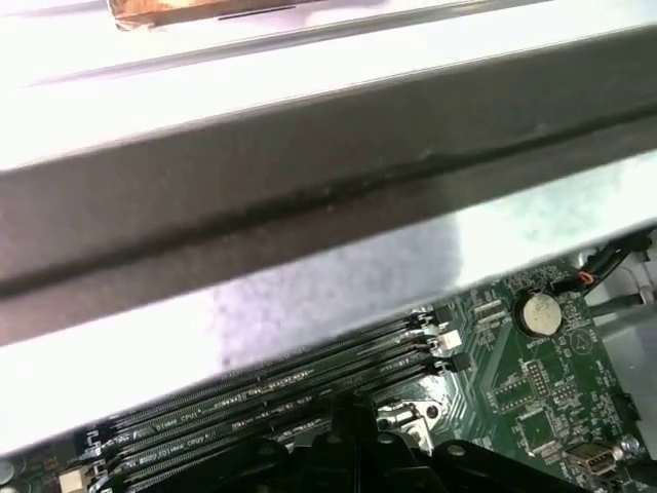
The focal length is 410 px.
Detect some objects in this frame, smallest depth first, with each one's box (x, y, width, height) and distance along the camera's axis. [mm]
silver metal bar: [0, 152, 657, 303], 27 mm
green circuit board: [402, 261, 238, 229], 187 mm
black cable: [550, 227, 105, 69], 217 mm

